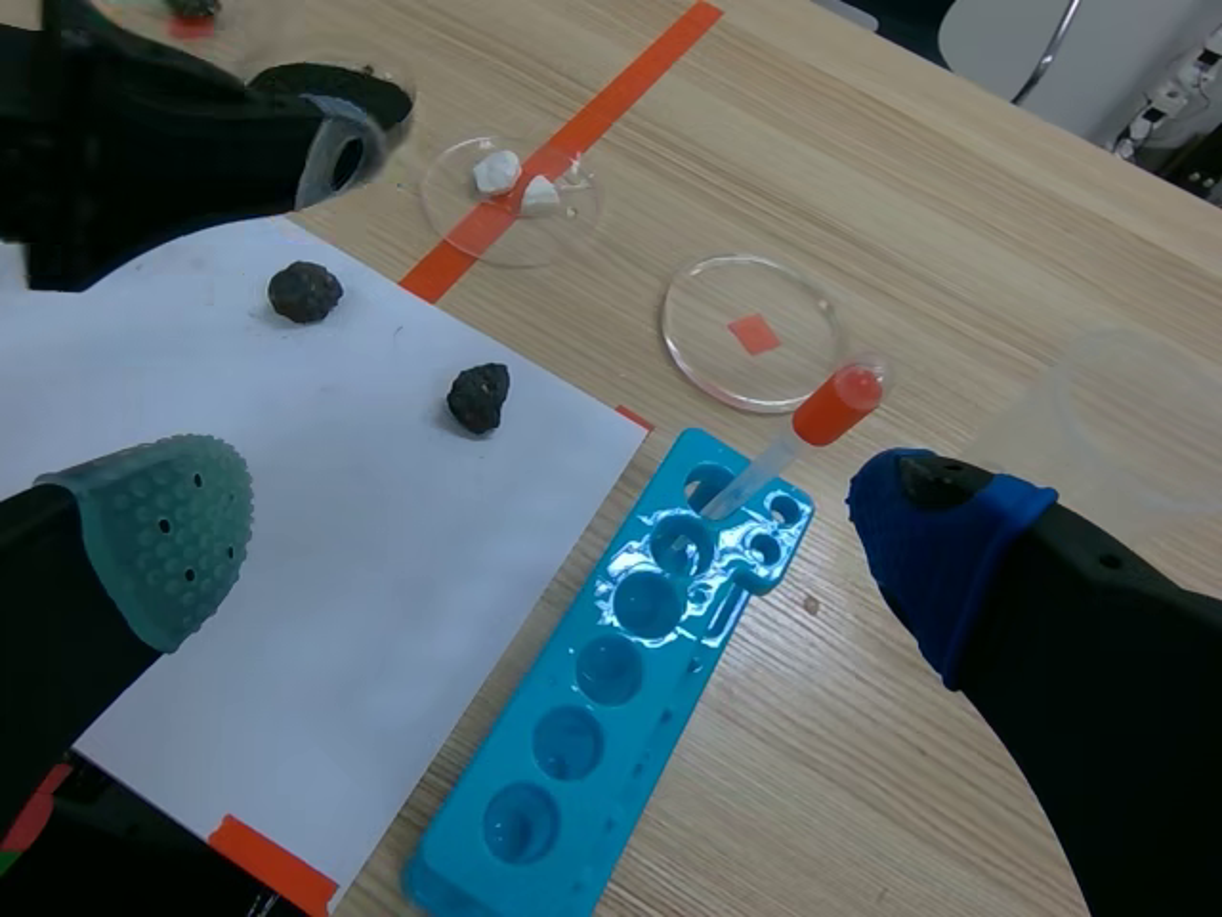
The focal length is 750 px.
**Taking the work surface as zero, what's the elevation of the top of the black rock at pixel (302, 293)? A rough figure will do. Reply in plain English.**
It reaches 2 cm.

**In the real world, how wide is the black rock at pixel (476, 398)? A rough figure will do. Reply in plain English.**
About 2 cm across.

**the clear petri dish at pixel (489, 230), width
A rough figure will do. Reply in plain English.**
Around 9 cm, I'd say.

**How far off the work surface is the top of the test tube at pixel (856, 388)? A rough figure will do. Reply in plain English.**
Its top is 16 cm up.

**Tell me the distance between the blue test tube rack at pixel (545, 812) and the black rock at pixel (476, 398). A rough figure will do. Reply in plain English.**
Straight line: 17 cm.

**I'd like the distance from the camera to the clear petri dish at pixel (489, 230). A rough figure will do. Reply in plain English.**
Depth: 37 cm.

